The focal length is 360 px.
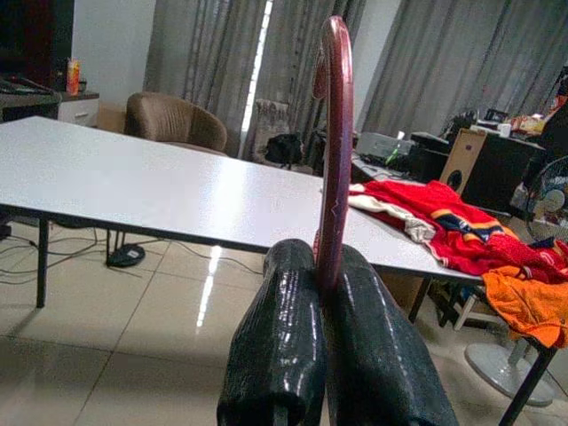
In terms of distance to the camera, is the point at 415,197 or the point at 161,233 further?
the point at 415,197

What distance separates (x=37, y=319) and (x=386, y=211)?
1.219m

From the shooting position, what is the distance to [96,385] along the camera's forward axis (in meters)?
1.062

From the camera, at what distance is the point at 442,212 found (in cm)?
103.7

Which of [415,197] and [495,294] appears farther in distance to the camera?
[415,197]

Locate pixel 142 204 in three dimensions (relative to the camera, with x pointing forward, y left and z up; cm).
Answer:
(72.6, 29.4, 1.8)

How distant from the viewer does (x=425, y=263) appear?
33.72 inches

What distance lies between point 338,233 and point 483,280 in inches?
36.02

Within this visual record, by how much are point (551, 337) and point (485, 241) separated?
0.275m

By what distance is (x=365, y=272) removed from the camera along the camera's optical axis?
7.6cm

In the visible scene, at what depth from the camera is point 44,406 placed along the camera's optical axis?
96.4cm

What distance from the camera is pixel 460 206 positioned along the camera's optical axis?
1.115 meters

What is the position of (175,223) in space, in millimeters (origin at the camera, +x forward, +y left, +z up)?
(688, 215, -19)

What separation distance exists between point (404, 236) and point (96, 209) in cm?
75.8

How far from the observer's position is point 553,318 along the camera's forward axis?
89.1 centimetres

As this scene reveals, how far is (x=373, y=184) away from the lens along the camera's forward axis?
129.2cm

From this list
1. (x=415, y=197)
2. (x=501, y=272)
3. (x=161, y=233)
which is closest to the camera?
(x=161, y=233)

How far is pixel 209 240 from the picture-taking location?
26.57 inches

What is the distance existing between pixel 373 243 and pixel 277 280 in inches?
32.99

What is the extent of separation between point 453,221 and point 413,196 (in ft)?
0.533

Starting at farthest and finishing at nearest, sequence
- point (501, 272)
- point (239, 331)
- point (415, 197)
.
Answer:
point (415, 197), point (501, 272), point (239, 331)

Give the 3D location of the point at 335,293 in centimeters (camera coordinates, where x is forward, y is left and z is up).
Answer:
(7.2, -1.0, -1.6)
